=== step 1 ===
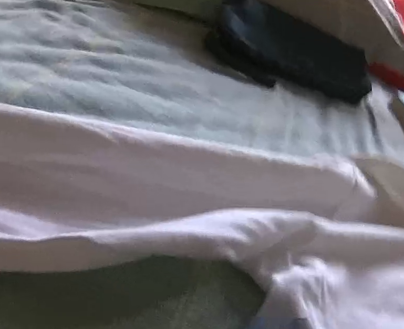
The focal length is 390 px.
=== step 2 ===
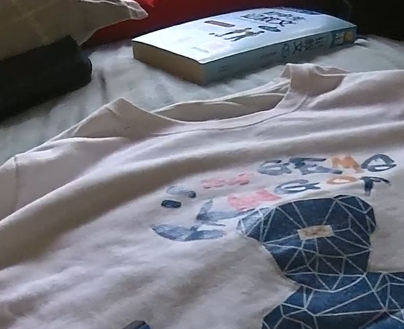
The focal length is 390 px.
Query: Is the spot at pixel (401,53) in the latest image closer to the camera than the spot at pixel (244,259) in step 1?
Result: no
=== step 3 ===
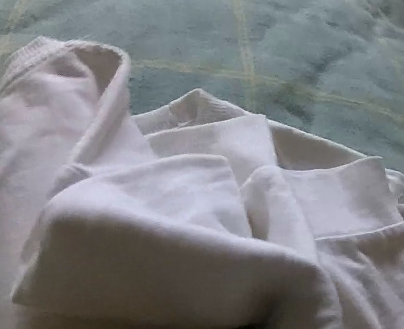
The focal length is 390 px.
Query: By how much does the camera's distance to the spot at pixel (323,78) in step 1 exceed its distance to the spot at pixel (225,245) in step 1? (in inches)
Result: 10
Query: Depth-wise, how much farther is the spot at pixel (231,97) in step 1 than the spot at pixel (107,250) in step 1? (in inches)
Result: 7
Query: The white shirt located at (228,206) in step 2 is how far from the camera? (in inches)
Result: 8
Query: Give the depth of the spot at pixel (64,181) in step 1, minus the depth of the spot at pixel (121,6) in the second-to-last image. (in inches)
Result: -13
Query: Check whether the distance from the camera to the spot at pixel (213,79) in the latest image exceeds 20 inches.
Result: no
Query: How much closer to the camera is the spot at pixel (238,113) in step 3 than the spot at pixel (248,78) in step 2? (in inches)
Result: 8
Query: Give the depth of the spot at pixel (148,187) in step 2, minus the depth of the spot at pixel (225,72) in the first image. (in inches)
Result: -6
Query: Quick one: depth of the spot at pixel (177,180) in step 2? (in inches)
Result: 9
